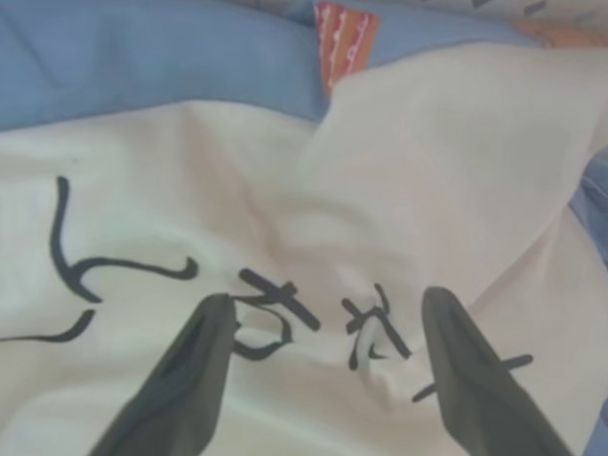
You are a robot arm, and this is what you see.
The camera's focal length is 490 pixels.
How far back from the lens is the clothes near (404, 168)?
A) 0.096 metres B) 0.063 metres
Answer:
A
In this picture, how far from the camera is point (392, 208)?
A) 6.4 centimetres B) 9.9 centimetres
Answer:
B
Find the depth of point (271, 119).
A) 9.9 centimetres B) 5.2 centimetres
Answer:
A
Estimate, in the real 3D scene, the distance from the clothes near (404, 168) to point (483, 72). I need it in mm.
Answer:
24 millimetres
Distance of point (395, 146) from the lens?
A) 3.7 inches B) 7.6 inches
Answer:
A
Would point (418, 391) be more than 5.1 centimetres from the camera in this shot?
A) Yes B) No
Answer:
A
